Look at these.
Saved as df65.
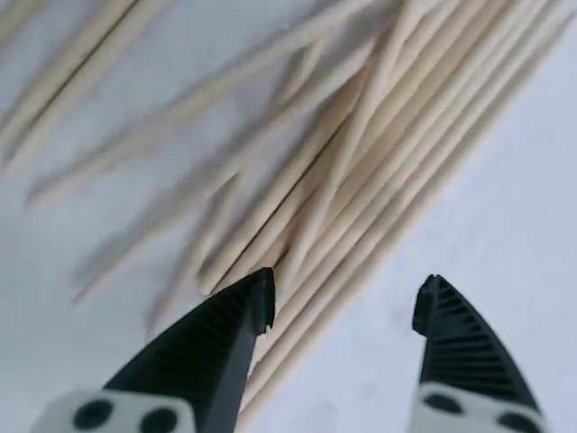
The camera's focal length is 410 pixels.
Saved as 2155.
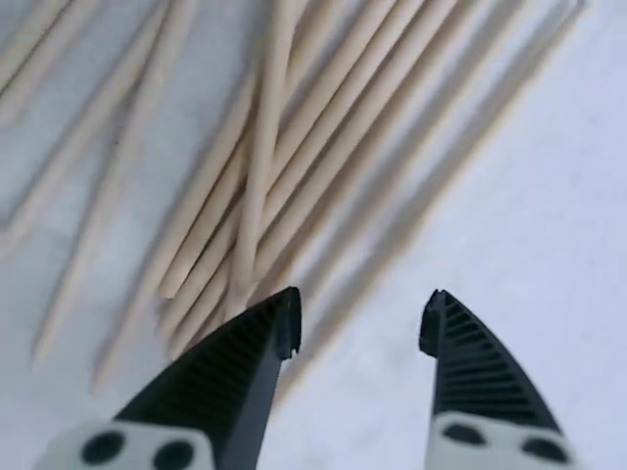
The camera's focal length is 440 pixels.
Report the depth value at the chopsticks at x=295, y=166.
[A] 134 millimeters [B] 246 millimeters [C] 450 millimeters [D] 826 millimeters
A

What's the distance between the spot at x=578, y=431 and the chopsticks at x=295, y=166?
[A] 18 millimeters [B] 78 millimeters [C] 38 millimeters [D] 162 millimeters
D

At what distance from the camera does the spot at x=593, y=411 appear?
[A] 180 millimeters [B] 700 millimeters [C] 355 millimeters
A

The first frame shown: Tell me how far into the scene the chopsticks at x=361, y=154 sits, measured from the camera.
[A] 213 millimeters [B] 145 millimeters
B

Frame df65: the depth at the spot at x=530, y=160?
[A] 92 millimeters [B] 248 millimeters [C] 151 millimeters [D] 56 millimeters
C

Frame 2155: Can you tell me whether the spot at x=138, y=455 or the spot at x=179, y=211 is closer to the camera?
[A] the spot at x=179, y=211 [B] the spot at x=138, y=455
B

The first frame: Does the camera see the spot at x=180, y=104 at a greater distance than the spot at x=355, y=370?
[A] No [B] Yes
A

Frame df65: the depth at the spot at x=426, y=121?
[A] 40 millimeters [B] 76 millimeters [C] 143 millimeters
C

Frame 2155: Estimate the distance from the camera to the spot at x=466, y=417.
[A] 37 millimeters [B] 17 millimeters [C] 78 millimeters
C

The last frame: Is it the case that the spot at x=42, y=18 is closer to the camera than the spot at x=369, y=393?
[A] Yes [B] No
A

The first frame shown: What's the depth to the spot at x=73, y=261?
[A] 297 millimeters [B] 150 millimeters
B

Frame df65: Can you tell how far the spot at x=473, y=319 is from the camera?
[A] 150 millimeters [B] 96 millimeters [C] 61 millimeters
B

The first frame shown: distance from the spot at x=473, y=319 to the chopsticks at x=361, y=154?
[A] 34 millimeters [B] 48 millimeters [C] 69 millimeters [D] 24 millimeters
C

